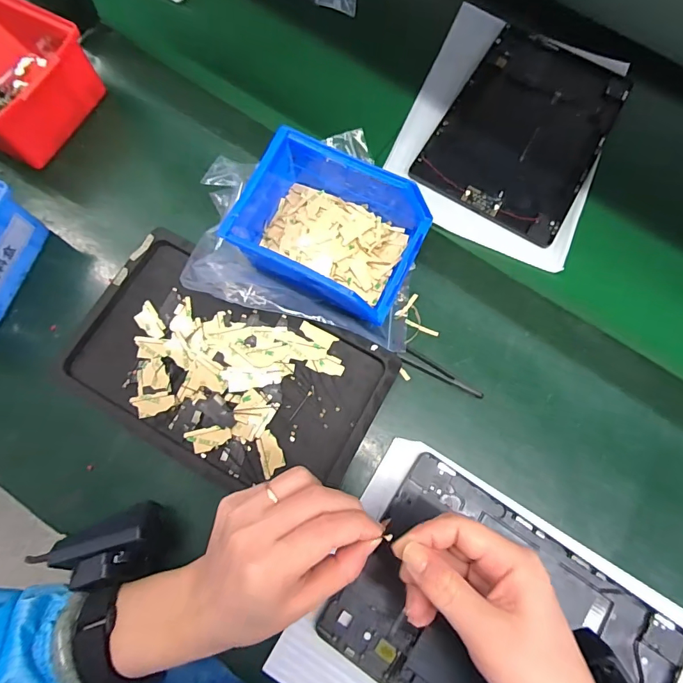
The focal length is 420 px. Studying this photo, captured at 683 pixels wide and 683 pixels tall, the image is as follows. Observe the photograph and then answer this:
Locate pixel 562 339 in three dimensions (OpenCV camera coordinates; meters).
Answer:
(0.196, -0.001, 0.371)

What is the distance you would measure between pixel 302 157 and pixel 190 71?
0.690 feet

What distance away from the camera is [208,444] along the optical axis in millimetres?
331

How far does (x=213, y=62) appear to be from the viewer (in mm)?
461

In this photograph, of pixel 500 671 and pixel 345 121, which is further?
pixel 345 121

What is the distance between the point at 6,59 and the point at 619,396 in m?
0.708

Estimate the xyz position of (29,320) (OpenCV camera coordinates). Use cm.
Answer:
(-30.5, -2.0, 40.9)

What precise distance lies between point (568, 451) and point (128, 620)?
0.344 m

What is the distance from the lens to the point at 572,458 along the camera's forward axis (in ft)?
1.149

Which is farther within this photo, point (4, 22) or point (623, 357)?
point (4, 22)

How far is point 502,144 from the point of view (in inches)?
17.15

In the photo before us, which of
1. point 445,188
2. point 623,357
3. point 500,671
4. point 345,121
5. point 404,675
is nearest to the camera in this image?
point 500,671

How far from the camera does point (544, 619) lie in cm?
20.9

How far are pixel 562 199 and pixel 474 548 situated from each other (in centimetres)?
34.8

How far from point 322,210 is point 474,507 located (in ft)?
0.909

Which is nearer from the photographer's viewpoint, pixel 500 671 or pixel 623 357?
pixel 500 671

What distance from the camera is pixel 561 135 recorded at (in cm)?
44.0

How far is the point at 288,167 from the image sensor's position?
0.359 m

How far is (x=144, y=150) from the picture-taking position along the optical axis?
1.394ft

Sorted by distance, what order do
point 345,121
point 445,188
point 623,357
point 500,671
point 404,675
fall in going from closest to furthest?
point 500,671
point 404,675
point 623,357
point 445,188
point 345,121

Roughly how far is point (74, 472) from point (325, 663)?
246 millimetres

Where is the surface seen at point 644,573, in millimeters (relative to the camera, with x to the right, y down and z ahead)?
(237, 181, 327)

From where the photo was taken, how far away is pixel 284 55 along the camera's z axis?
18.77 inches
